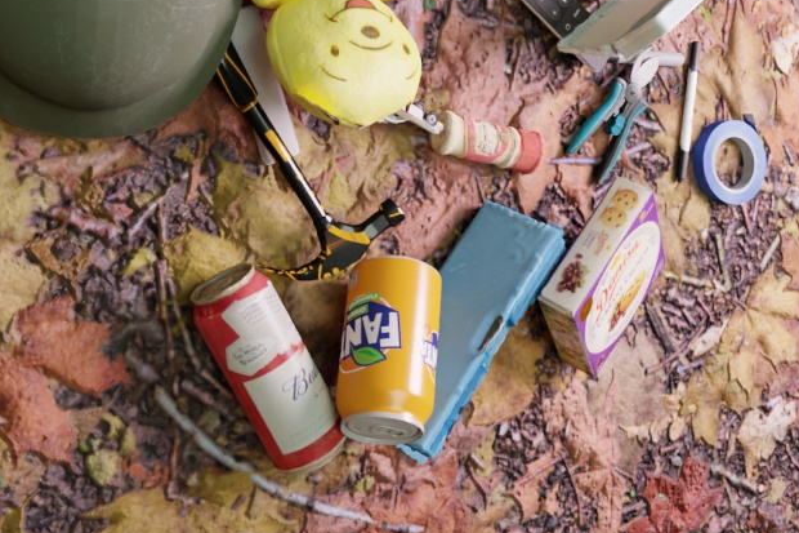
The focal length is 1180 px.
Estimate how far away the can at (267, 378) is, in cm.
95.0
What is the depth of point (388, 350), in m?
0.938
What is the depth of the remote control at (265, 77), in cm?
97.6
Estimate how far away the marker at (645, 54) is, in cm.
119.8
